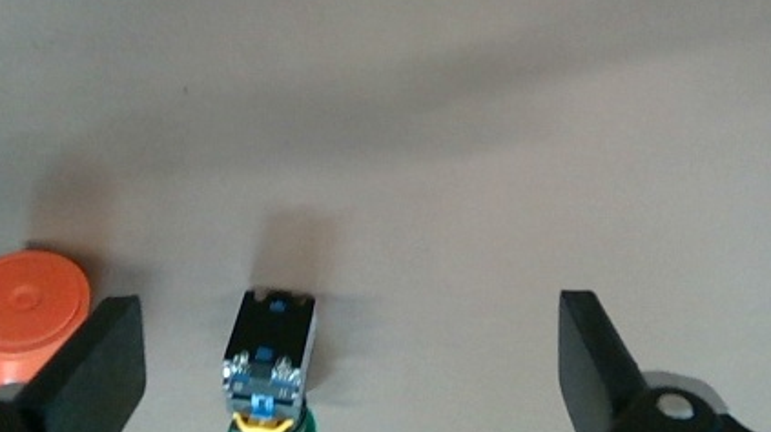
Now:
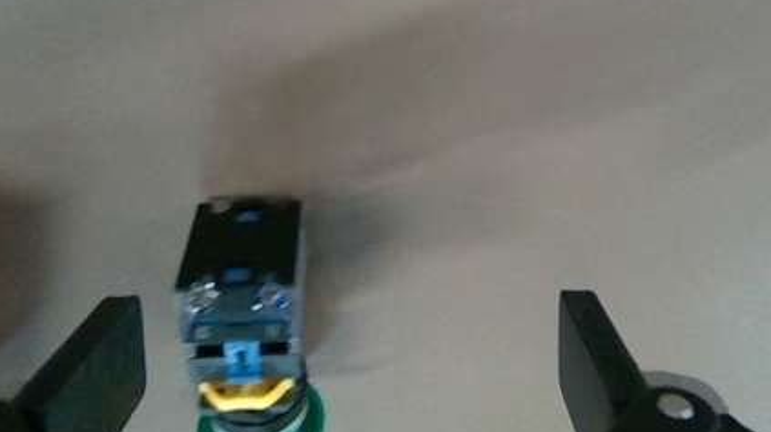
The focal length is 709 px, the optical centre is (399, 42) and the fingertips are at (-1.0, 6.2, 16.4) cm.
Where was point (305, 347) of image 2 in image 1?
[307, 388]
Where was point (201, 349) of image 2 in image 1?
[236, 394]
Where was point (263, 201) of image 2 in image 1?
[289, 295]
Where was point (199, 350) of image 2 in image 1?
[234, 395]
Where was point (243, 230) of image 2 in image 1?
[272, 318]
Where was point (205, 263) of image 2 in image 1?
[244, 340]
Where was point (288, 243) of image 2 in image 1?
[302, 331]
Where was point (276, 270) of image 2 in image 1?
[290, 355]
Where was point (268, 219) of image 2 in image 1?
[291, 311]
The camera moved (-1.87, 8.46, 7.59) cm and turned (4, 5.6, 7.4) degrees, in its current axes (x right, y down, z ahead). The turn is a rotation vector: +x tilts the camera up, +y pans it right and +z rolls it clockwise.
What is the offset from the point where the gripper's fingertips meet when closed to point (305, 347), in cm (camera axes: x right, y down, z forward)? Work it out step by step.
In image 1: (307, 388)
Lens distortion: small
Without the rotation = (307, 388) rotated by (-4, -5.6, -7.4) degrees = (282, 471)
Shift in y = 471 − 347 = 124 px
Pixels from centre = 471 − 42 = 429 px
Depth = (focal length × move down − pixels from centre × move ahead) / shift = (709 × 8.46 − 429 × 7.59) / 124 = (5998.14 − 3256.11) / 124 = 2742.03 / 124 = 22.1 cm
Right of the camera = (x − centre x) × depth / focal length = (305 − 399) × 22.1 / 709 = -2.9 cm
Down from the camera = (y − centre y) × depth / focal length = (347 − 42) × 22.1 / 709 = 9.5 cm
From the fingertips = (right, down, depth) − fingertips = (-2.9, 9.5, 22.1) − (-1.0, 6.2, 16.4) = (-1.9, 3.3, 5.7) cm
Between the fingers? no
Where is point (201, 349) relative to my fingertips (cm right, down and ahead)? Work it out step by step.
In image 1: (236, 394)
Lens distortion: small
Without the rotation = (236, 394) rotated by (-4, -5.6, -7.4) degrees = (207, 492)
Shift in y = 492 − 349 = 143 px
Pixels from centre = 492 − 42 = 450 px
Depth = (focal length × move down − pixels from centre × move ahead) / shift = (709 × 8.46 − 450 × 7.59) / 143 = (5998.14 − 3415.5) / 143 = 2582.64 / 143 = 18.1 cm
Right of the camera = (x − centre x) × depth / focal length = (201 − 399) × 18.1 / 709 = -5.1 cm
Down from the camera = (y − centre y) × depth / focal length = (349 − 42) × 18.1 / 709 = 7.8 cm
From the fingertips = (right, down, depth) − fingertips = (-5.1, 7.8, 18.1) − (-1.0, 6.2, 16.4) = (-4.1, 1.6, 1.7) cm
Between the fingers? maybe
